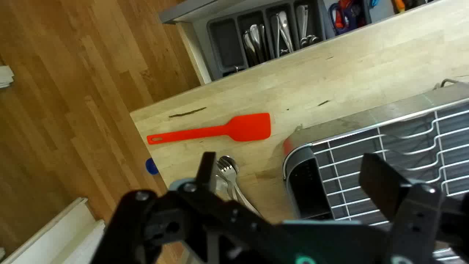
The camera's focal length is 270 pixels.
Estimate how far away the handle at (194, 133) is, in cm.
58.1
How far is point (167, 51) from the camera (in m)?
1.396
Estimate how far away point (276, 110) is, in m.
0.521
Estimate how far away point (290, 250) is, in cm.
7.2
